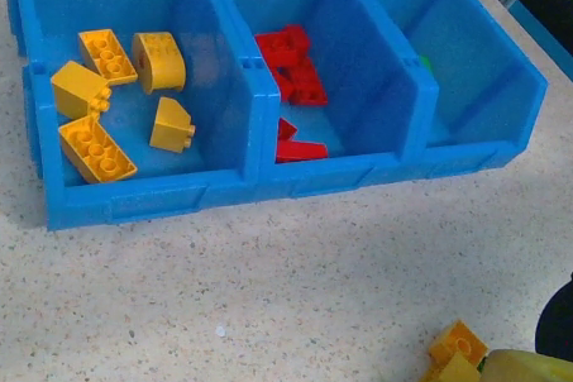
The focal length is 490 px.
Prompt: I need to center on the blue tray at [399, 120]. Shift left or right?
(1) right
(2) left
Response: 1

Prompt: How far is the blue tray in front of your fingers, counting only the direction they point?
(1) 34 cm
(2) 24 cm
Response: 1

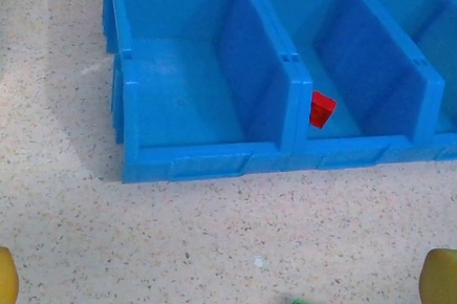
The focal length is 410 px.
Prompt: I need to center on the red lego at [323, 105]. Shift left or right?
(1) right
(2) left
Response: 1

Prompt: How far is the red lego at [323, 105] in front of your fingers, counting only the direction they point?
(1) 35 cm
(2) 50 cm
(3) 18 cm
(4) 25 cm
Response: 1

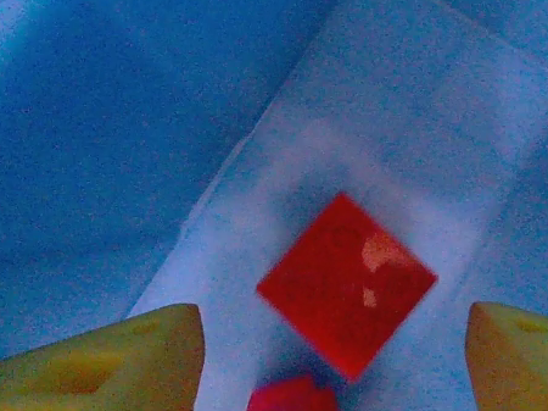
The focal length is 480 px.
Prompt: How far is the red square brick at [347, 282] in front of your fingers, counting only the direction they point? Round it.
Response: 2 cm

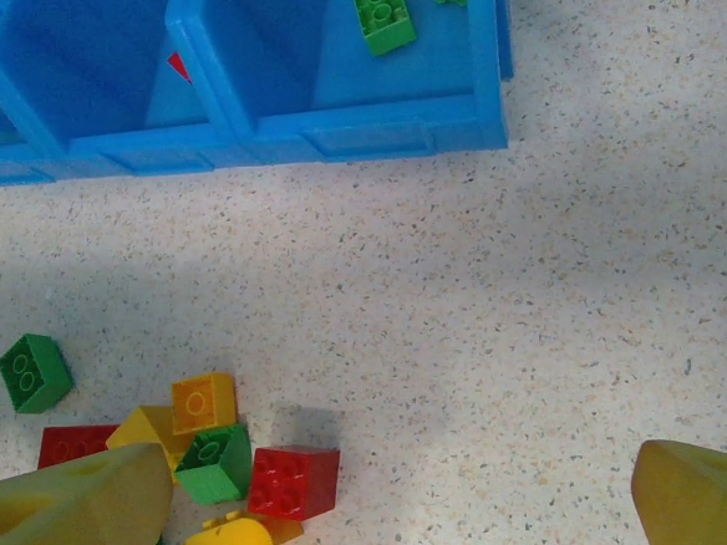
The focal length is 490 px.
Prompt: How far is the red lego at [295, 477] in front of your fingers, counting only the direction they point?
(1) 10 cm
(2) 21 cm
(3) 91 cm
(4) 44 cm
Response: 1

